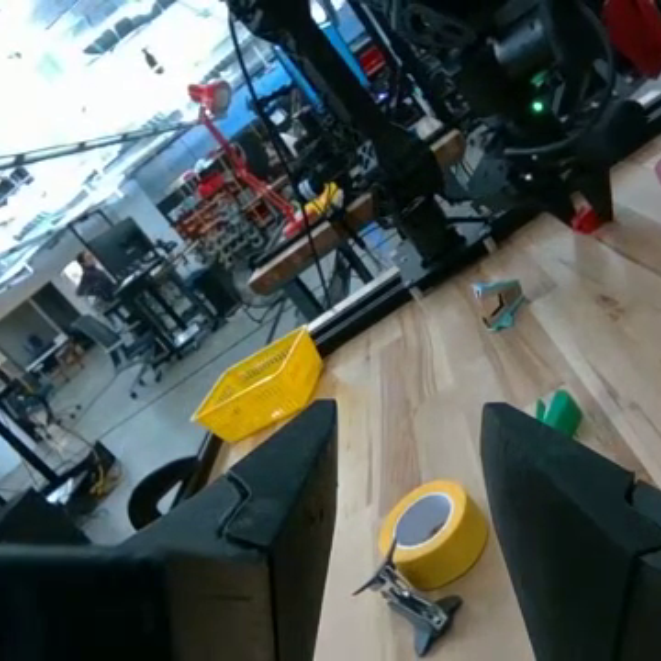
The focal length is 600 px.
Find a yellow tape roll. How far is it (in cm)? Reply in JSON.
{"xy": [436, 522], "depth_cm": 35.0}
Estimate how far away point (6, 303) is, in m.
4.13
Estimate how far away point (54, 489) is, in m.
3.75
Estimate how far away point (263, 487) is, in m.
0.07
